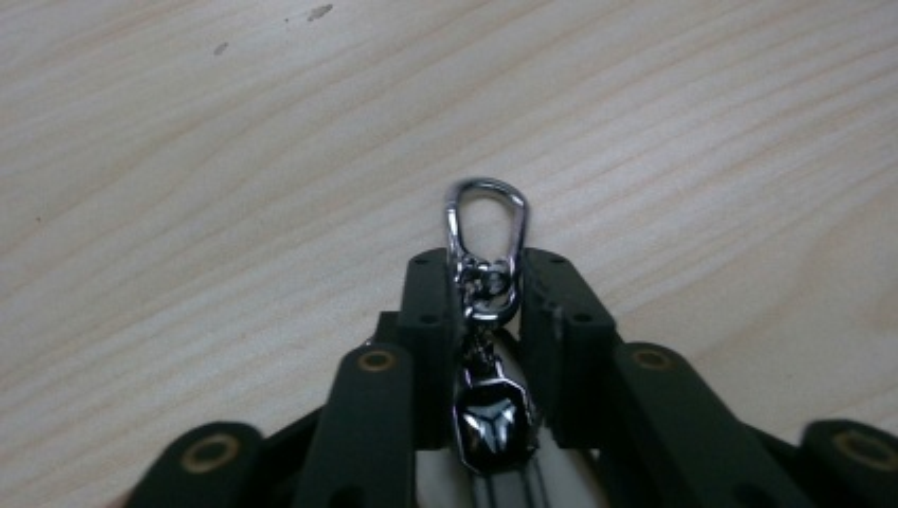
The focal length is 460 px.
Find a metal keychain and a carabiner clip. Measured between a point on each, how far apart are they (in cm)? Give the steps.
Metal keychain: pixel (494, 426), depth ~ 8.7 cm
Carabiner clip: pixel (488, 280), depth ~ 10.2 cm
Gap across the image ~ 2.7 cm
Depth gap = 10.2 - 8.7 = 1.5 cm
Straight-line distance = sqrt(gap across the image**2 + depth gap**2) = sqrt(2.7**2 + 1.5**2) = 3.1 cm
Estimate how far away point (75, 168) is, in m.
0.139
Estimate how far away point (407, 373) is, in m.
0.067
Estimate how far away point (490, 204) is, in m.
0.130
